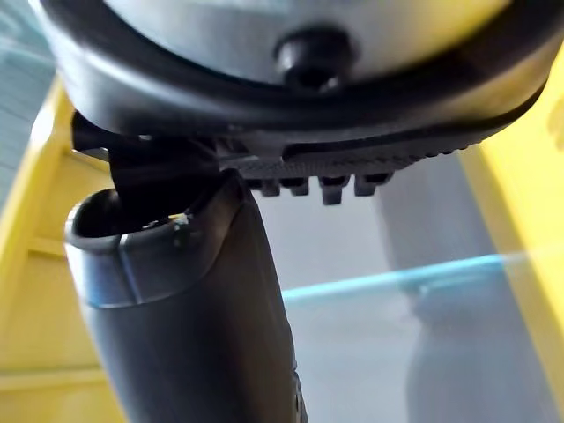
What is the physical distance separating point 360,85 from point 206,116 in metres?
0.035

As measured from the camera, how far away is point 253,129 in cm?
6.1

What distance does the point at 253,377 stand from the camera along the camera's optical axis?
6.9 cm

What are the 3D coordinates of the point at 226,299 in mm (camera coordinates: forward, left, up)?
(61, 14, -19)

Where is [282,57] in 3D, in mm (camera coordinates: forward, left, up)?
(51, 1, 31)

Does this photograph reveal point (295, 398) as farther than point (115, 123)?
Yes

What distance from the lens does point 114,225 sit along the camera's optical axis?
0.069 meters

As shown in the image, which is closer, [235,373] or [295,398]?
[235,373]

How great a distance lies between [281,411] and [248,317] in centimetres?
4.0

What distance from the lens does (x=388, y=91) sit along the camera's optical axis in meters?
0.059

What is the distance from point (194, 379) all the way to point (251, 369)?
14mm

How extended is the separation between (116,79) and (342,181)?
0.070m

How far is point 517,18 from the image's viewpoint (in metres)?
0.051

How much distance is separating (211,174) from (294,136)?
0.025m

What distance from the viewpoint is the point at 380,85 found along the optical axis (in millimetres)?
59

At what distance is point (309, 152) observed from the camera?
0.074 metres

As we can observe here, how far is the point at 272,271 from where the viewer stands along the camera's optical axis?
77mm

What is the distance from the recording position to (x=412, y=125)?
6.4cm

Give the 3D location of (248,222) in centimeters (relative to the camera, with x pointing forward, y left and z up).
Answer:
(7.2, 1.1, -0.2)

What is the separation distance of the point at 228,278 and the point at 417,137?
6.0cm

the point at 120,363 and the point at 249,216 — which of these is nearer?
the point at 120,363
